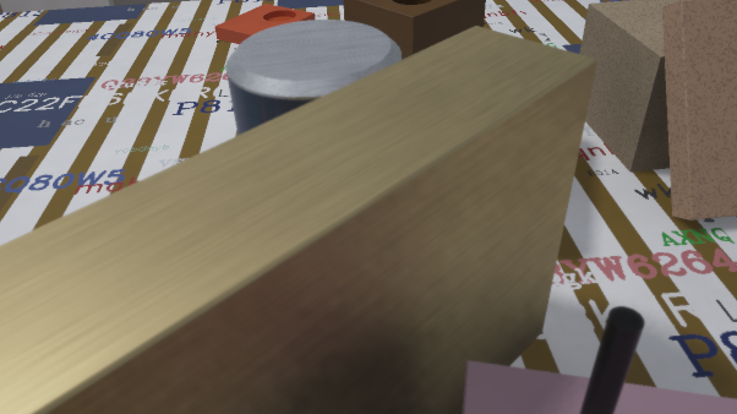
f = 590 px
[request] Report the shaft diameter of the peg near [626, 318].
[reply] 7 mm
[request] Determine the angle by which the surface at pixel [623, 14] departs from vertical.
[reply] 90 degrees
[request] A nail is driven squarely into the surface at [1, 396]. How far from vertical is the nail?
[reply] 0 degrees
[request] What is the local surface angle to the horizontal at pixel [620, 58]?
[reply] 90 degrees
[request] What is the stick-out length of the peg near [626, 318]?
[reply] 45 mm
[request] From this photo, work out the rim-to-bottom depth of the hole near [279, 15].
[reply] 6 mm
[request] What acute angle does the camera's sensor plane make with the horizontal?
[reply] 52 degrees
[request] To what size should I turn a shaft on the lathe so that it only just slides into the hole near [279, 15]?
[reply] 32 mm
